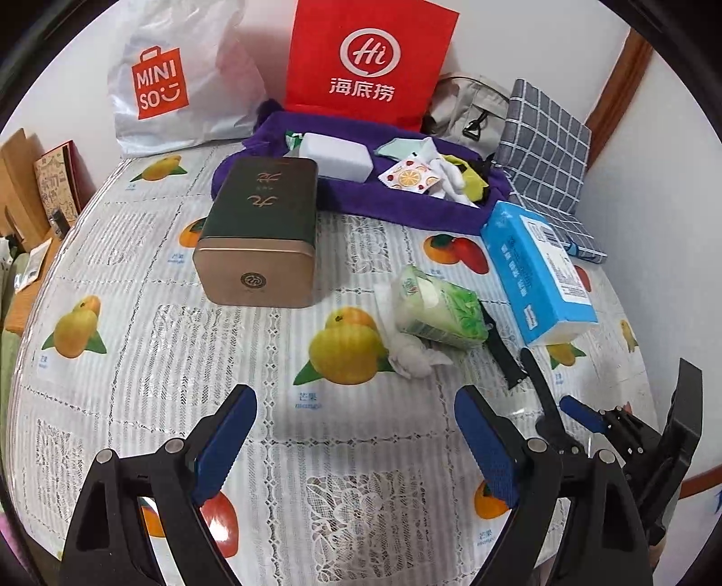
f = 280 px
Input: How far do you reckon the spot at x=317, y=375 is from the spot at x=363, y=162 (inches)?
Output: Approximately 9.4 in.
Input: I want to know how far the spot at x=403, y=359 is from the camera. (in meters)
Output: I'd say 0.191 m.
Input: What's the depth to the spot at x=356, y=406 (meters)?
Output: I'd say 0.179 m.
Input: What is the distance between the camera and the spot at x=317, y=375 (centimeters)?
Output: Depth: 18.5 cm.
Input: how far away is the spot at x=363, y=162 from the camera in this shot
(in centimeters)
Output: Roughly 28.5 cm from the viewpoint.
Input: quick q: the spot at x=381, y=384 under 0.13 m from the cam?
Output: No.
